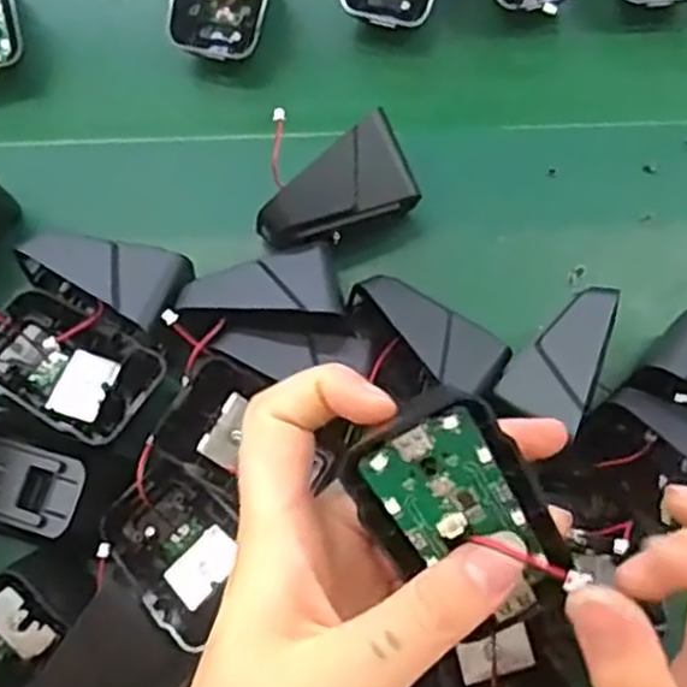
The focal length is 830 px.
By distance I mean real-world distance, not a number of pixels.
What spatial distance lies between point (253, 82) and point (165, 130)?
4.9 centimetres

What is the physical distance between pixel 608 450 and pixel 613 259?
89mm

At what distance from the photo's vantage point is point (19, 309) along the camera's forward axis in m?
0.34

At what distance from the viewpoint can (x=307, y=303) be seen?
1.063 feet

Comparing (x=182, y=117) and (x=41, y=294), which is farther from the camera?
(x=182, y=117)

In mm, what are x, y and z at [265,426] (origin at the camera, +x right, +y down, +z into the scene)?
(-22, 24, 237)

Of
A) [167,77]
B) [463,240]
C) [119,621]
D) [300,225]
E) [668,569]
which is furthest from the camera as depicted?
[167,77]

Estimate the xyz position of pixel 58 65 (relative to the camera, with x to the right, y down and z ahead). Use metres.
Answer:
(-0.141, -0.138, 0.422)

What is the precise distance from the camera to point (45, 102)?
0.42 m

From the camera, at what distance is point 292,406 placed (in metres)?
0.24

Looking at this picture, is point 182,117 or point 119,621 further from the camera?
point 182,117

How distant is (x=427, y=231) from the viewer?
0.38 meters

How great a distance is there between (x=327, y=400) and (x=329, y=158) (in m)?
0.14

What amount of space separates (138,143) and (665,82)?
25.6 cm

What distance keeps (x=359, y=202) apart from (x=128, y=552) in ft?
0.54

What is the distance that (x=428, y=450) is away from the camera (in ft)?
0.71

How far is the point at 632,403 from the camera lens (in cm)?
31.6

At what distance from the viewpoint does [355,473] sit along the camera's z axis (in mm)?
219

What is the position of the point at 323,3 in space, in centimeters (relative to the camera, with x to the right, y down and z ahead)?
(-1.0, -17.0, 41.9)

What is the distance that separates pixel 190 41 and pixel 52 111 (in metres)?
0.08

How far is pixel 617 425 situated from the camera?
1.100 feet

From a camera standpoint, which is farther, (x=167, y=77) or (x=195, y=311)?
(x=167, y=77)

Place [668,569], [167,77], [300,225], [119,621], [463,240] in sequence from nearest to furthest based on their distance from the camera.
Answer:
[668,569], [119,621], [300,225], [463,240], [167,77]
